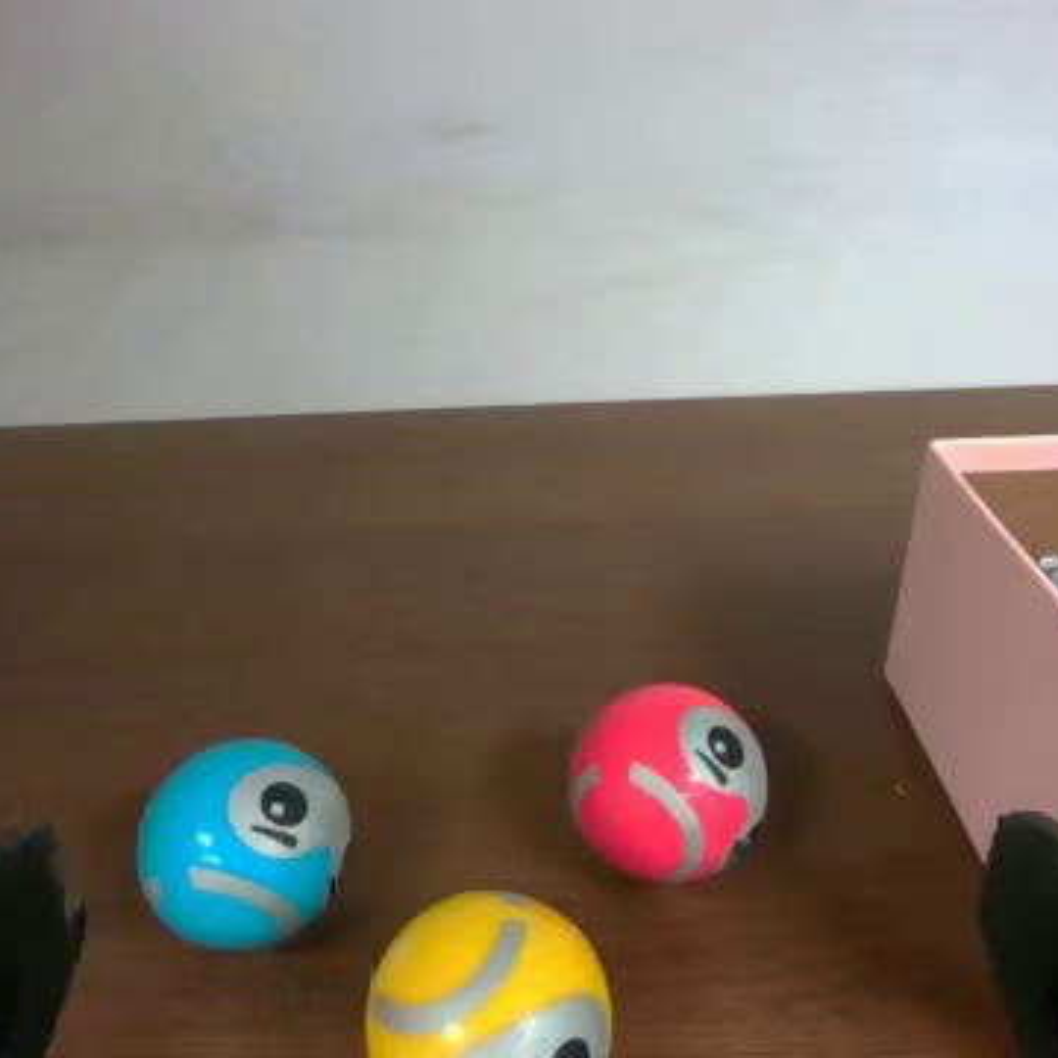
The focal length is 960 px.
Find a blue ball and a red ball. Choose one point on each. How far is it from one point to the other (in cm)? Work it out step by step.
Blue ball: pixel (245, 841), depth ~ 25.0 cm
Red ball: pixel (674, 786), depth ~ 26.7 cm
Gap in the image plane ~ 11.6 cm
Depth gap = 26.7 - 25.0 = 1.7 cm
Straight-line distance = sqrt(gap in the image plane**2 + depth gap**2) = sqrt(11.6**2 + 1.7**2) = 11.7 cm
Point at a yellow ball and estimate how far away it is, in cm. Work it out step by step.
Position in the image: (492, 985)
Opposite edges: (374, 974), (603, 974)
Apparent span = 603 - 374 = 229 px
Real span ~ 5.3 cm
Distance from the camera = focal length * real span / apparent span = 960 * 5.3 / 229 = 22.2 cm
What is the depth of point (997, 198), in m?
0.56
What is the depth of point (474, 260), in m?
0.58
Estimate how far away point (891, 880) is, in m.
0.30
